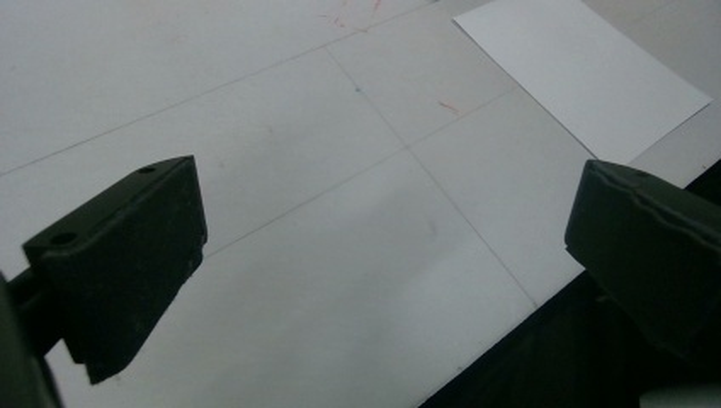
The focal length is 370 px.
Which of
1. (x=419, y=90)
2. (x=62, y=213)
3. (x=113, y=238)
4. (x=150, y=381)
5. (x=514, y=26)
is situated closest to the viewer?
(x=113, y=238)

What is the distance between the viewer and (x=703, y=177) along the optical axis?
22.0 centimetres

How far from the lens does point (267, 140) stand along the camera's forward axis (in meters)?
0.207

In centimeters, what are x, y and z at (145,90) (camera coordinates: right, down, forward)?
(-12.6, -6.6, 21.5)

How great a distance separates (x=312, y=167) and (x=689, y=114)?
0.249 metres

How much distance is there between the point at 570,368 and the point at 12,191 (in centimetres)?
28.3

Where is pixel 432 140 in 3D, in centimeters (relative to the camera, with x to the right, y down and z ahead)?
(4.2, -3.7, 21.5)

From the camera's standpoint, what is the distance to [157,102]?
212 mm

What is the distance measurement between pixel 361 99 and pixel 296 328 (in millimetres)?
136

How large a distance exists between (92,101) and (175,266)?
188mm

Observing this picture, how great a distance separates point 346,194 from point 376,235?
2.7 cm

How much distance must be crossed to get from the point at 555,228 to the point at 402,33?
0.525ft

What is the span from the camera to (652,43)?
0.882 feet

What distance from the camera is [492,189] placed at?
20.5cm

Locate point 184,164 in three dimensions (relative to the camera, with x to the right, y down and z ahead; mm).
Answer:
(-38, -9, 80)

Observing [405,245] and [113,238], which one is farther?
[405,245]

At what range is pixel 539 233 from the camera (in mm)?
195

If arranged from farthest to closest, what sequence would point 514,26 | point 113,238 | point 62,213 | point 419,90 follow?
point 514,26 → point 419,90 → point 62,213 → point 113,238

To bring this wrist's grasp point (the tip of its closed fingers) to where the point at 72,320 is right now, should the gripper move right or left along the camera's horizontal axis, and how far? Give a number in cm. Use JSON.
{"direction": "left", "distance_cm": 4.9}

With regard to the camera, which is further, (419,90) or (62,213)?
(419,90)

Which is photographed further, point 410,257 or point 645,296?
point 410,257

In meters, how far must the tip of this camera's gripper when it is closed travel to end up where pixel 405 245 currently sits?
0.085

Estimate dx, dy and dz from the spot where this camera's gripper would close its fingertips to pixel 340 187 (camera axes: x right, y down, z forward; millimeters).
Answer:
(-15, -4, 90)

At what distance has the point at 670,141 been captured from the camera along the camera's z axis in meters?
0.230

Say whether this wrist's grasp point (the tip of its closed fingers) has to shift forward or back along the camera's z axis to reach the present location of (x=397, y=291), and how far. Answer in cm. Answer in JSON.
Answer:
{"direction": "forward", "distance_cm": 6.9}

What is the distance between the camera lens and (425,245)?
0.188 metres

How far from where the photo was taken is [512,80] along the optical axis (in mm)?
241
